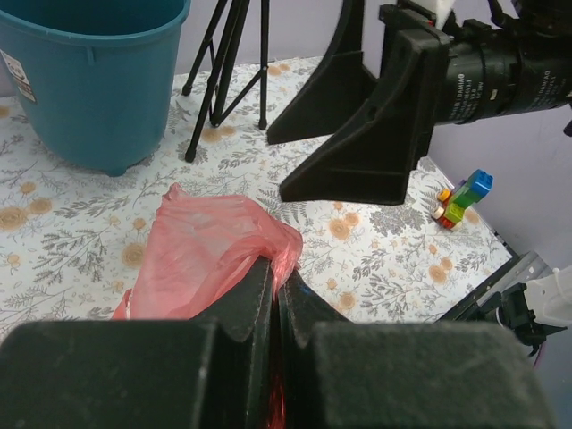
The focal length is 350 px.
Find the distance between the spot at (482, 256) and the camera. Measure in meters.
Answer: Roughly 0.764m
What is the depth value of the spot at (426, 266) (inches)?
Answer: Roughly 27.5in
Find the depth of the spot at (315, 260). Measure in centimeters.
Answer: Roughly 61.5cm
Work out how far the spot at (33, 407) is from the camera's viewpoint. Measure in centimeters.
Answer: Roughly 2.9cm
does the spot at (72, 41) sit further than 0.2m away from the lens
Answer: Yes
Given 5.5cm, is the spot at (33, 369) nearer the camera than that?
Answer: Yes
